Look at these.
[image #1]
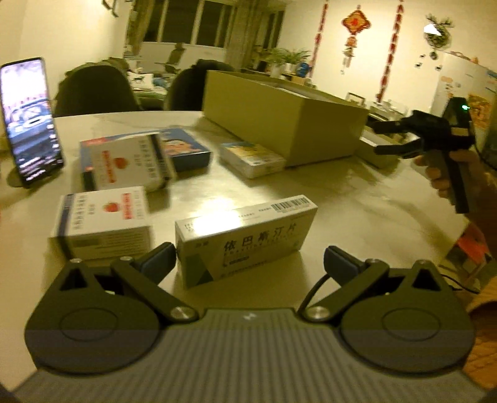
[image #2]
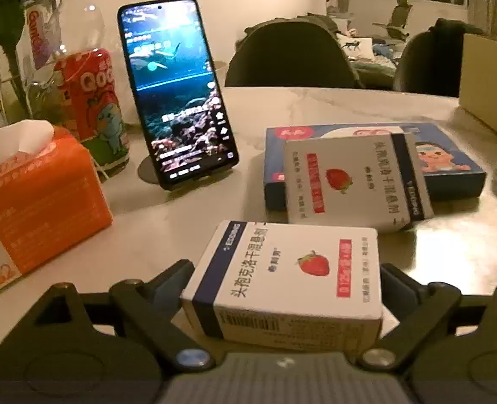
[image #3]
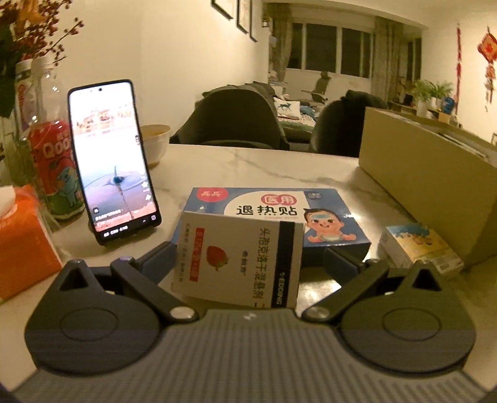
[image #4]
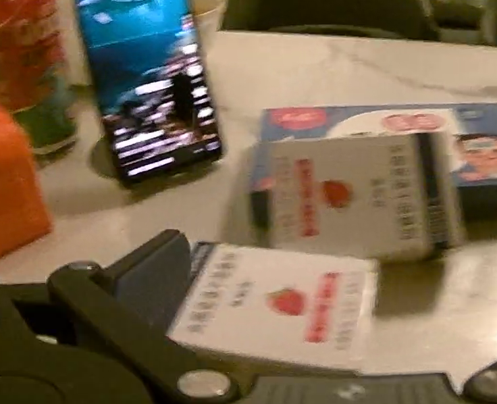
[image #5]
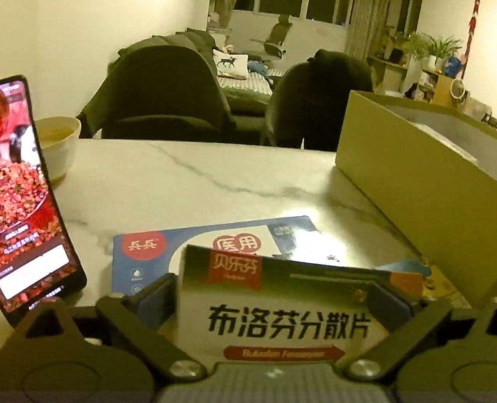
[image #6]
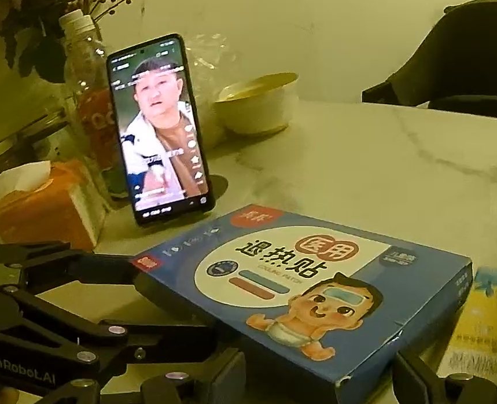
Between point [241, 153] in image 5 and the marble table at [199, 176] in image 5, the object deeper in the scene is point [241, 153] in image 5.
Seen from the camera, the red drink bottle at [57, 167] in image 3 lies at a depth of 18.8 centimetres.
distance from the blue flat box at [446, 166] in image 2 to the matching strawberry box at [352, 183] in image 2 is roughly 9.5 centimetres
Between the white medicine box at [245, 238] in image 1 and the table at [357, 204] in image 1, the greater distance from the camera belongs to the table.
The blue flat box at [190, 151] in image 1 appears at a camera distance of 28.7 centimetres.
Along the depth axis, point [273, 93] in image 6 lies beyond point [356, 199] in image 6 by 16.4 centimetres.
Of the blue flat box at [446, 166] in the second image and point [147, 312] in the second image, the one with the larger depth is the blue flat box at [446, 166] in the second image.
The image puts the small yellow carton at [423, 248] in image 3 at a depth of 16.9 centimetres.
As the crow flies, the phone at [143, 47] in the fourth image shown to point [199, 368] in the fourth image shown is 24.7 centimetres.
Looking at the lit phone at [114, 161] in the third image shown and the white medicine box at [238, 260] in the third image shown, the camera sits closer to the white medicine box.
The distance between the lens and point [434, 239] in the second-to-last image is 24.9 centimetres.
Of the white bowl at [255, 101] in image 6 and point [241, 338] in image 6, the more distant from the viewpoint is the white bowl at [255, 101] in image 6.
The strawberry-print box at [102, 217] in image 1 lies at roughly 14.8 centimetres from the camera.
